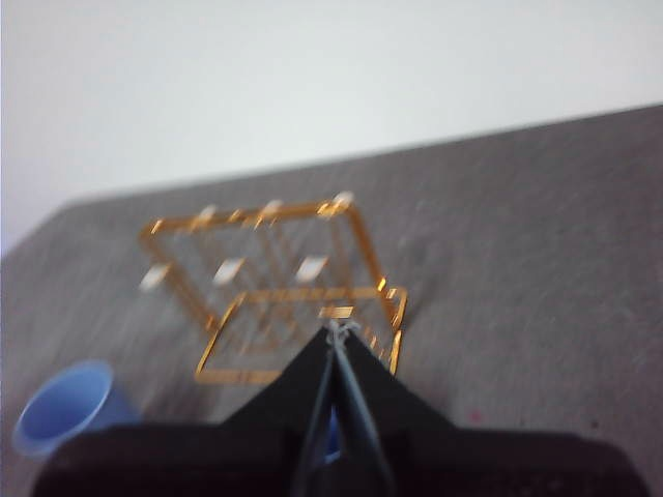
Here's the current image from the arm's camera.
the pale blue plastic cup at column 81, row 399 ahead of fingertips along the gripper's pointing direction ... 25.0 cm.
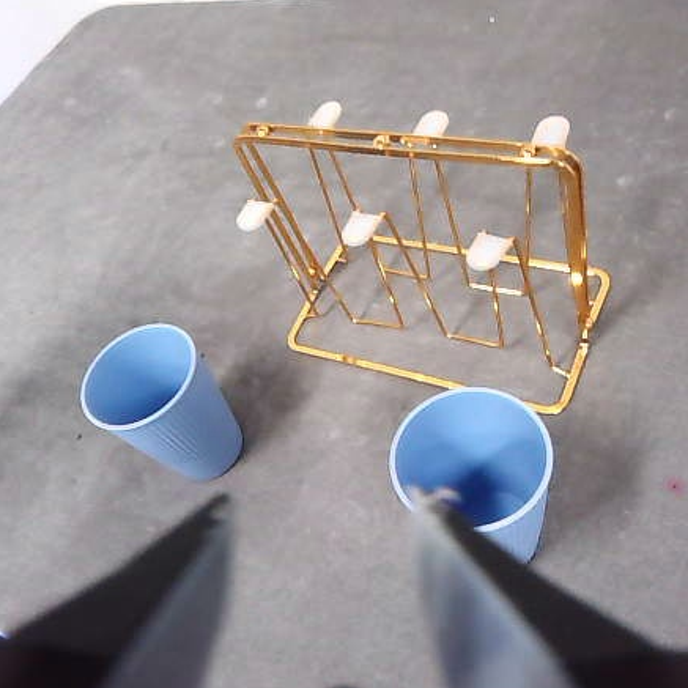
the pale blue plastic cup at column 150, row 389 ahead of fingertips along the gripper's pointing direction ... 37.8 cm.
